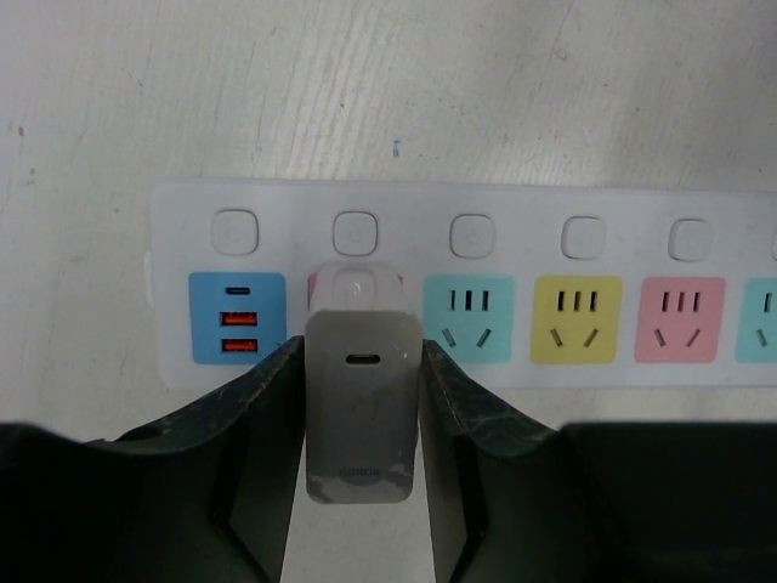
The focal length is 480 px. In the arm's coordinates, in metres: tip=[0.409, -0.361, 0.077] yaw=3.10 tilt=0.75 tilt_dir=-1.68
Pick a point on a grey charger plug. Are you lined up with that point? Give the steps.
Grey charger plug: pixel (362, 328)
Going straight down, the gripper lands at: (362, 349)
Offset right in the image ≈ 0.000 m
Offset up in the image ≈ 0.012 m
Image right, in the arm's axes = (cos(yaw), sin(yaw)) = (cos(3.10), sin(3.10)) = (-0.999, 0.042)
Image up, in the arm's axes = (-sin(yaw), cos(yaw)) = (-0.042, -0.999)
Move = offset right × image right + offset up × image up = 0.000 × (-0.999, 0.042) + 0.012 × (-0.042, -0.999) = (-0.001, -0.012) m
Goal = tip + move = (0.409, -0.361) + (-0.001, -0.012) = (0.408, -0.373) m
Length of the move = √((-0.001)² + (-0.012)²) = 0.012 m
Lined up (within 0.02 m)? 0.012 < 0.02, so yes
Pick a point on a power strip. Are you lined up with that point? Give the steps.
Power strip: pixel (549, 288)
Going straight down, the gripper lands at: (362, 349)
Offset right in the image ≈ 0.070 m
Offset up in the image ≈ 0.015 m
Image right, in the arm's axes = (cos(yaw), sin(yaw)) = (cos(3.10), sin(3.10)) = (-0.999, 0.042)
Image up, in the arm's axes = (-sin(yaw), cos(yaw)) = (-0.042, -0.999)
Move = offset right × image right + offset up × image up = 0.070 × (-0.999, 0.042) + 0.015 × (-0.042, -0.999) = (-0.071, -0.012) m
Goal = tip + move = (0.409, -0.361) + (-0.071, -0.012) = (0.338, -0.373) m
Length of the move = √((-0.071)² + (-0.012)²) = 0.072 m
Lined up (within 0.02 m)? 0.072 ≥ 0.02, so no
